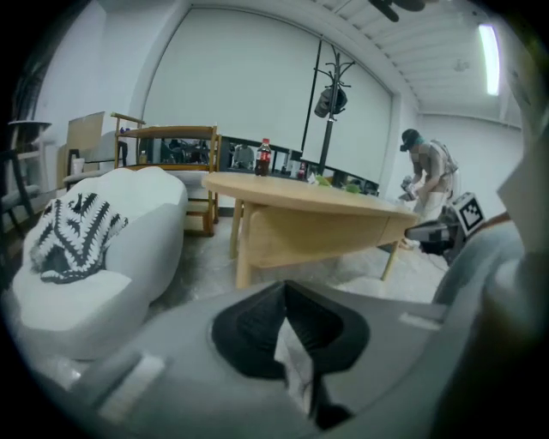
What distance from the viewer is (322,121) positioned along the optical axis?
4.245ft

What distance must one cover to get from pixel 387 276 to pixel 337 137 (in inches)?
62.86

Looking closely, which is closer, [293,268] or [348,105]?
[293,268]

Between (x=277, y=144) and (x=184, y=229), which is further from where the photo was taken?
(x=277, y=144)

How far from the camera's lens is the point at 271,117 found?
111.7 cm

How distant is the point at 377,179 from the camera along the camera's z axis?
1.99 m

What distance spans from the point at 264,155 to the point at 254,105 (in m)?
1.01

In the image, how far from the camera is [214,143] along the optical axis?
606mm

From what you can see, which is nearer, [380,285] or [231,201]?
[380,285]

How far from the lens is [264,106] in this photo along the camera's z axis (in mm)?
1053

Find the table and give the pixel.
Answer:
(317, 218)

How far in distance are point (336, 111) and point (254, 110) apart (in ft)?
2.50

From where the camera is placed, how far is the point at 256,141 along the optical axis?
1165 millimetres

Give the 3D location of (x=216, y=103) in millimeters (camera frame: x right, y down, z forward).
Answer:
(-592, -1047, 898)

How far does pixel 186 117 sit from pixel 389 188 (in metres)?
3.03

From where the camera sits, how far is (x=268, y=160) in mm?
504

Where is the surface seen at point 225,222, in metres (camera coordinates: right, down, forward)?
(-0.468, 0.052, 1.043)

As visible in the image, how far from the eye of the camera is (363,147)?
162.0cm
